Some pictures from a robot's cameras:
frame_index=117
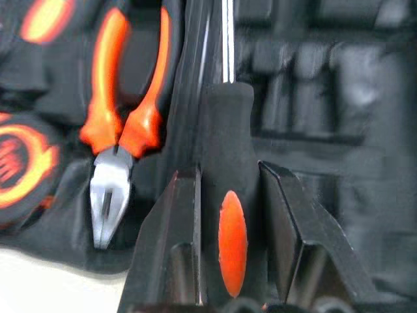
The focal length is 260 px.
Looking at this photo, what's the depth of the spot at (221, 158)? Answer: Maybe 8 centimeters.
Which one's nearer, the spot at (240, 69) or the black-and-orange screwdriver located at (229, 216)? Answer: The black-and-orange screwdriver located at (229, 216) is nearer the lens.
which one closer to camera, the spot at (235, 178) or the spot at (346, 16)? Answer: The spot at (235, 178) is nearer.
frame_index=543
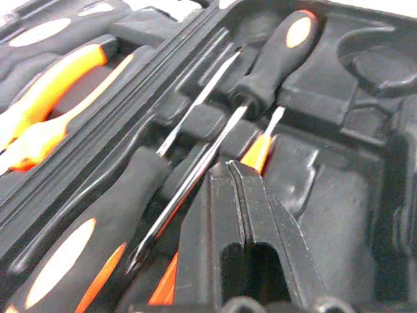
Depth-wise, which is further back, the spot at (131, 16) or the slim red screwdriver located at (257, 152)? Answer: It's the spot at (131, 16).
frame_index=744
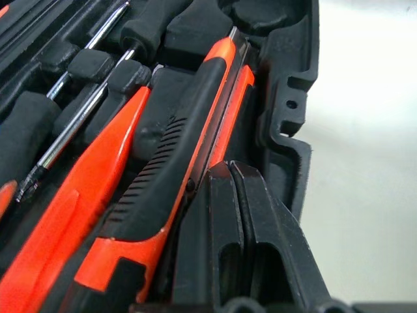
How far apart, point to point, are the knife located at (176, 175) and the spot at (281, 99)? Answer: It comes to 6 centimeters.
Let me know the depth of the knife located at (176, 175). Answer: Somewhere near 8 centimeters.
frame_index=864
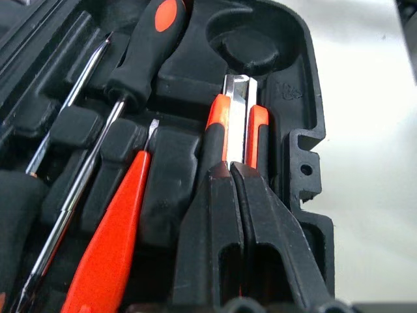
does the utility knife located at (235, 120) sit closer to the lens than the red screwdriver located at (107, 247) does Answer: no
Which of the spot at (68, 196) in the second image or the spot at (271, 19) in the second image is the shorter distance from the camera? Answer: The spot at (68, 196) in the second image is nearer.
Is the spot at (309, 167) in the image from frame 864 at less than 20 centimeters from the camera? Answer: yes
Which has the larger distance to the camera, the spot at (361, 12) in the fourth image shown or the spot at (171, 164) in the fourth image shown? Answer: My answer is the spot at (361, 12) in the fourth image shown.
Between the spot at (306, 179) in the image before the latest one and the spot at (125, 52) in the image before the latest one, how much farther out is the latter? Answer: That's about 4 centimeters.
